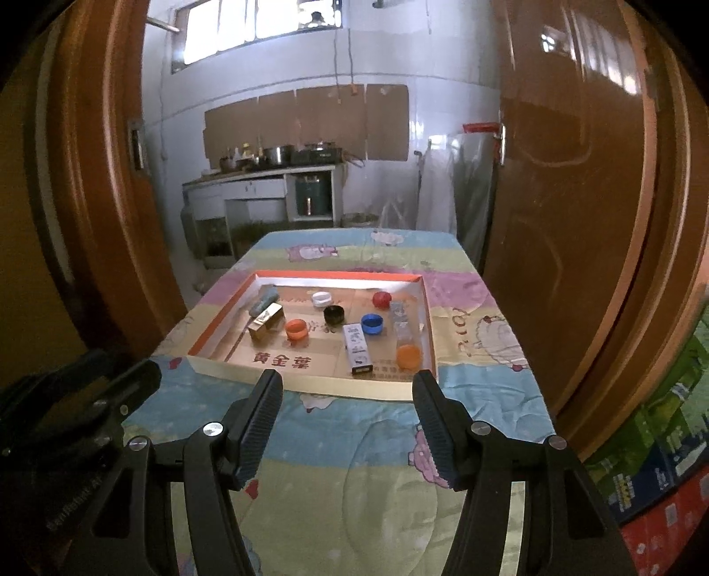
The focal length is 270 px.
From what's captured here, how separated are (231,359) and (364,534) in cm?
26.8

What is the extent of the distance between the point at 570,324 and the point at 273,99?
2431 millimetres

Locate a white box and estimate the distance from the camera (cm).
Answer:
(357, 348), 33.0 cm

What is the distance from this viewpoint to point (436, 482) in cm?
19.8

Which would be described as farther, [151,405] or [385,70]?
[385,70]

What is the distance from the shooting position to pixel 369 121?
1.80 meters

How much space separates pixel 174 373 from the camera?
0.31 m

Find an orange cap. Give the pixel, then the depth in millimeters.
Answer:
[408,357], 317 millimeters

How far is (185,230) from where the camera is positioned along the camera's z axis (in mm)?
2149

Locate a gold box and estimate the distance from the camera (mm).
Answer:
[265,327], 372 mm

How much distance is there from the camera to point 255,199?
2020mm

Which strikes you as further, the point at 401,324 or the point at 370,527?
the point at 401,324

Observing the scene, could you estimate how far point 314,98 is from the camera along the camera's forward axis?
1.72m

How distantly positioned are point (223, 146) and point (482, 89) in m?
2.28

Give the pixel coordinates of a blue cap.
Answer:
[372, 324]

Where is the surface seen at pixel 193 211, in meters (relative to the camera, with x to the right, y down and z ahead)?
(-1.244, -0.740, 1.840)

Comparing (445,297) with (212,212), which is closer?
(445,297)

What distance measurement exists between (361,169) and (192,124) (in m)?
1.70

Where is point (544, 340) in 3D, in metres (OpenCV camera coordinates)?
(0.543, 0.102, 0.619)

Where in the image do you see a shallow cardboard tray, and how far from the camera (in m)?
(337,390), 0.279 m

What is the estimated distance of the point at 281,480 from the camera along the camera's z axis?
8.10 inches

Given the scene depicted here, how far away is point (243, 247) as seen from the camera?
2.01 metres
